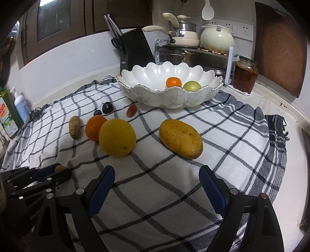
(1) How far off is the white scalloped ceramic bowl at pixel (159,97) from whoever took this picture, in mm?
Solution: ~215 millimetres
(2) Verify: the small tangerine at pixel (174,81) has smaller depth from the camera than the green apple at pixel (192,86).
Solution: no
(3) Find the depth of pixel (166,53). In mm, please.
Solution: ~506 millimetres
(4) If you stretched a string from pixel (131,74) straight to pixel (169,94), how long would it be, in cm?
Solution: ~21.7 centimetres
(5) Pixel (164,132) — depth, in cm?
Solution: ~17.6 centimetres
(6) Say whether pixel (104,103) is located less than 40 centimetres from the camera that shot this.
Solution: yes
